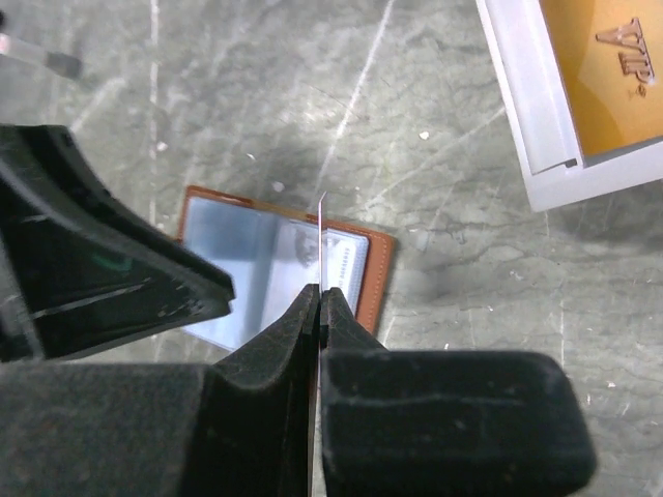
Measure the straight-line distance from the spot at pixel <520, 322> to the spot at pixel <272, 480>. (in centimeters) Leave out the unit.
17.4

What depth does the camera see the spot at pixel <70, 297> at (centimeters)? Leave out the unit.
18.0

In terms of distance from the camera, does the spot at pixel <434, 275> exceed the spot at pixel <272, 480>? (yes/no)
Yes.

